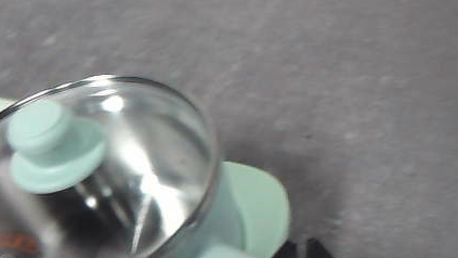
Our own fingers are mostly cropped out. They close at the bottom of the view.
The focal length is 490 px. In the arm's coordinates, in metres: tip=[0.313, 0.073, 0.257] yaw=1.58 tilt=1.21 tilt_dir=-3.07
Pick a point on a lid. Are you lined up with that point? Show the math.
Lid: at (65, 222)
Spot straight below the gripper: below the image
Gap right in the image ≈ -0.157 m
Gap up in the image ≈ 0.110 m
Image right, in the arm's axes = (cos(yaw), sin(yaw)) = (cos(1.58), sin(1.58)) = (-0.009, 1.000)
Image up, in the arm's axes = (-sin(yaw), cos(yaw)) = (-1.000, -0.009)
Move = gap right · image right + gap up · image up = -0.157 · (-0.009, 1.000) + 0.110 · (-1.000, -0.009) = (-0.109, -0.158) m
Target = tip + move = (0.313, 0.073) + (-0.109, -0.158) = (0.204, -0.085) m
Distance to move = √((-0.109)² + (-0.158)²) = 0.192 m
Lined up (within 0.02 m)? 0.192 ≥ 0.02, so no
